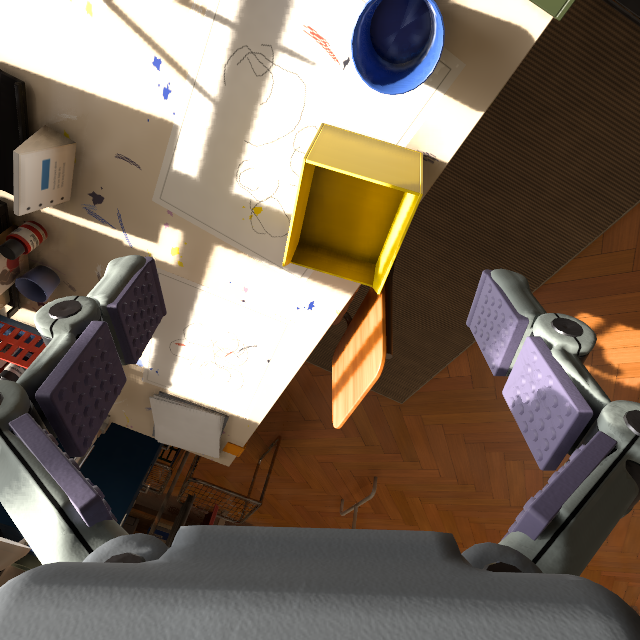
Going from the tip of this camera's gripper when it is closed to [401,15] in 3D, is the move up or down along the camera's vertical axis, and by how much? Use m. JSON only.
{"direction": "up", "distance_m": 0.333}

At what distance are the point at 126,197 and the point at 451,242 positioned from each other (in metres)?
1.12

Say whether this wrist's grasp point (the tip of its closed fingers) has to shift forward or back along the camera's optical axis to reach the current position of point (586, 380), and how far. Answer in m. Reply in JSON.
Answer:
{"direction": "back", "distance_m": 0.045}

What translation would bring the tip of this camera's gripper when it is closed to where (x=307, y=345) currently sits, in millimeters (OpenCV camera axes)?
(-26, 65, 733)

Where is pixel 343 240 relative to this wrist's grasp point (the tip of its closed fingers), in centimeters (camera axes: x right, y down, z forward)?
(3.9, -12.1, 53.4)

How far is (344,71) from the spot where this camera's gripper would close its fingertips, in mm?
479

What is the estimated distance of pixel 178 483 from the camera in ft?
11.50

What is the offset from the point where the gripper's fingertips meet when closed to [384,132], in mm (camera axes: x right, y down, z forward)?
(88, -243, 412)

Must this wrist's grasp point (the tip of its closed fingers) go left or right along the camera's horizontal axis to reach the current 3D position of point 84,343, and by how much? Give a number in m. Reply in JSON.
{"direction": "left", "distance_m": 0.056}

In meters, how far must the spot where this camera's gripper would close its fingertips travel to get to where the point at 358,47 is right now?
0.41

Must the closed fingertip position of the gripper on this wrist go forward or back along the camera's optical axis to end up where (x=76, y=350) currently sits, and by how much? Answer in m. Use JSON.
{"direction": "back", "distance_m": 0.045}

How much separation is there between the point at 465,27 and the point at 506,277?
47.2cm

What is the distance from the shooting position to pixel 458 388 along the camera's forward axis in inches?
79.31

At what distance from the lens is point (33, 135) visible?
0.61 m

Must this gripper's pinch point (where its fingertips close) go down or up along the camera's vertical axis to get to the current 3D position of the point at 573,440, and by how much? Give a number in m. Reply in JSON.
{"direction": "down", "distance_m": 0.037}

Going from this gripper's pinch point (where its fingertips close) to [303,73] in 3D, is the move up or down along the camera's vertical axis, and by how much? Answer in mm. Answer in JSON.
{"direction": "up", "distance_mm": 304}

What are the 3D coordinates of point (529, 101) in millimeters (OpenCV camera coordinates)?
(583, -608, 1135)

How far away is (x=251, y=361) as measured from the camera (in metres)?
0.94

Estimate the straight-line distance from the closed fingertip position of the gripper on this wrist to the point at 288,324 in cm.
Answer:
70.3

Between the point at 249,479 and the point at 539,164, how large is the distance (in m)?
2.87
